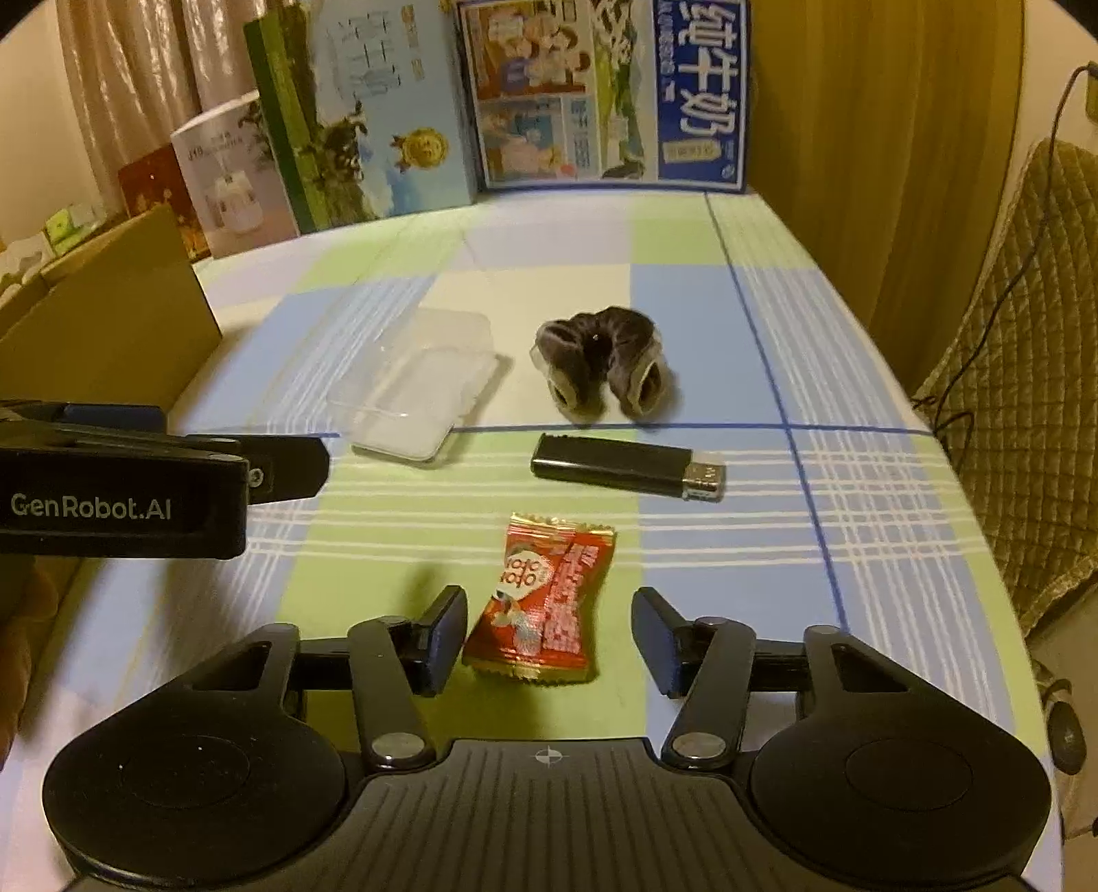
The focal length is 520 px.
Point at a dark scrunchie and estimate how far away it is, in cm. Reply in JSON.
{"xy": [600, 368], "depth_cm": 23.7}
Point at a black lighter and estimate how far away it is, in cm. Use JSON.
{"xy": [621, 467], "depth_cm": 21.7}
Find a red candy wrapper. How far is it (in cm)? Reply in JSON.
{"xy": [542, 608], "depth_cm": 16.6}
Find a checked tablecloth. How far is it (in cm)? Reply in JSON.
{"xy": [686, 234], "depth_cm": 38.9}
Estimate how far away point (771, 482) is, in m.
0.21
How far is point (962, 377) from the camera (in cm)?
55.8
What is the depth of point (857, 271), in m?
0.60
